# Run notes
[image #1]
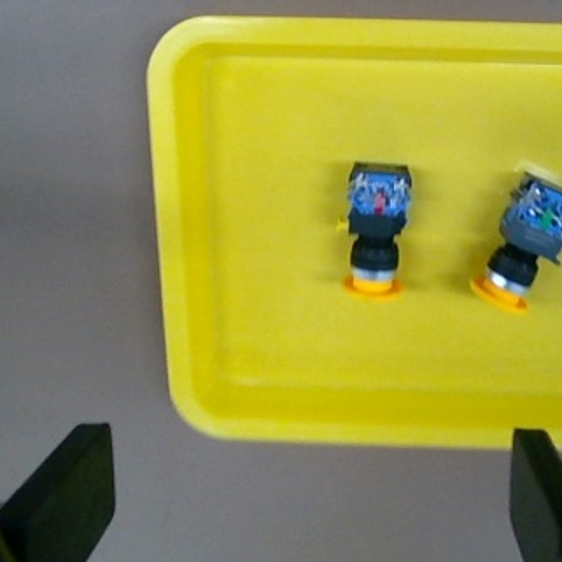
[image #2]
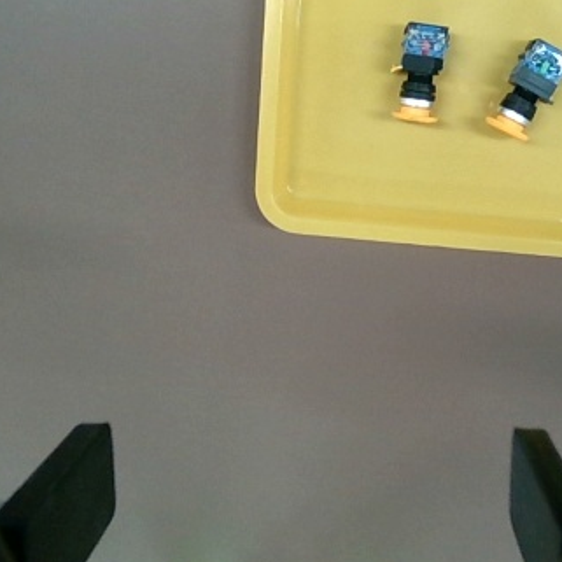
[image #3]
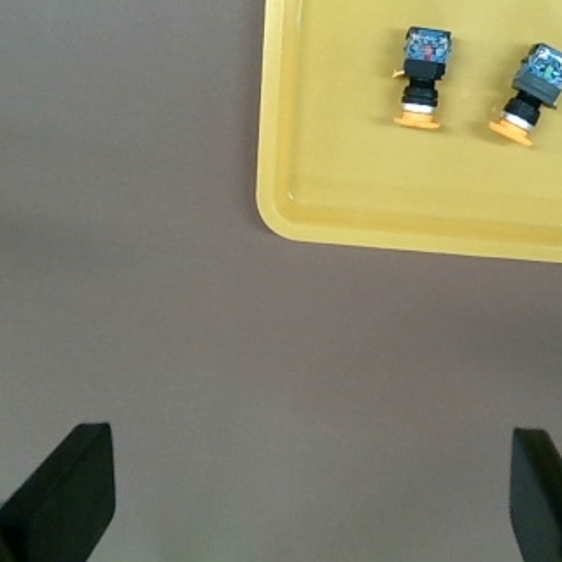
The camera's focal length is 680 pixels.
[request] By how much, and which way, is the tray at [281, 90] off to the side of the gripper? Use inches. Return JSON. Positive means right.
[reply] {"right_in": -2.1}
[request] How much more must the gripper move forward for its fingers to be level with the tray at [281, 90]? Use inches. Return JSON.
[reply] {"result_in": 16.0}
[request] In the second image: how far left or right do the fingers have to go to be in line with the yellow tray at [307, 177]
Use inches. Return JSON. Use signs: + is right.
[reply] {"right_in": -1.4}
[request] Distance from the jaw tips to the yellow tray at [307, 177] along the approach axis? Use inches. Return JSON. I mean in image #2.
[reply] {"result_in": 17.3}
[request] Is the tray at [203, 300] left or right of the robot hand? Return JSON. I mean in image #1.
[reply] {"result": "left"}
